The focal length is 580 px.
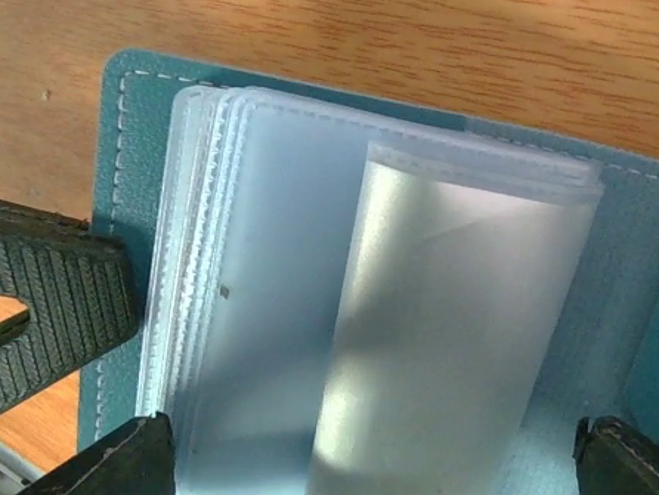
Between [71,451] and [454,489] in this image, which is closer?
[454,489]

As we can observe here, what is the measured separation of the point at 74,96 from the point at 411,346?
126 millimetres

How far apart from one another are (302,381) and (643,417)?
5.7 centimetres

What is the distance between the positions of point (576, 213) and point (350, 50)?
61 mm

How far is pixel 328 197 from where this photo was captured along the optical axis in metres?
0.087

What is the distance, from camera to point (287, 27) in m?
0.126

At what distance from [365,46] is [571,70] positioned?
4.1 centimetres

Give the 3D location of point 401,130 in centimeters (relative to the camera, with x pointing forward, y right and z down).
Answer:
(8.3, 1.0, -1.7)

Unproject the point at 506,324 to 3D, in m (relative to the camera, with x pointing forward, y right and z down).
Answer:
(0.083, 0.026, 0.011)

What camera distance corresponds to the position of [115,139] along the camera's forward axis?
92 millimetres

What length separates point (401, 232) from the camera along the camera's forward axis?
80mm

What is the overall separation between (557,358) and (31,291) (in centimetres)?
8.2

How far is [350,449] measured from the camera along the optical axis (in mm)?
93

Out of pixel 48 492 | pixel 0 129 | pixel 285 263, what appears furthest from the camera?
pixel 0 129

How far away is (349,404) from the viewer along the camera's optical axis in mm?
91

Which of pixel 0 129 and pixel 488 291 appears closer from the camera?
pixel 488 291

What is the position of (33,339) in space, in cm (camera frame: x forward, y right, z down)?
(9.1, -4.5, 1.4)

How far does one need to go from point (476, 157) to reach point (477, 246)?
0.013m

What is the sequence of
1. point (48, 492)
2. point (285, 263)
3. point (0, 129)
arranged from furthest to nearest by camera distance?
point (0, 129)
point (285, 263)
point (48, 492)

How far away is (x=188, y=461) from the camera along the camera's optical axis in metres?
0.101

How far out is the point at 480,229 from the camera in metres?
0.078

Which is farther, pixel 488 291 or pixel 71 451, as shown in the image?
pixel 71 451

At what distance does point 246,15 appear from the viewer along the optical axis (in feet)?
0.428
